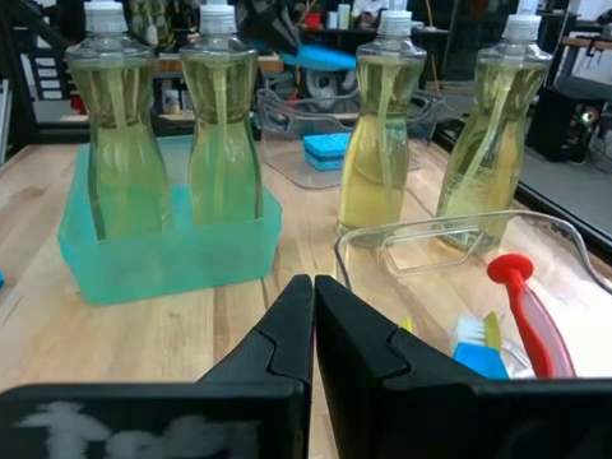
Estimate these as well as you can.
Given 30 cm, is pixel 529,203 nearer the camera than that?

nope

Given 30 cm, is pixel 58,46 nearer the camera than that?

nope

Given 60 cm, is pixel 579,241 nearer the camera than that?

yep

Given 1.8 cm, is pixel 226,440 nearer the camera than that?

nope

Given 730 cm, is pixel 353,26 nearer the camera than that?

yep

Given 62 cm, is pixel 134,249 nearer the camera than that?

yep

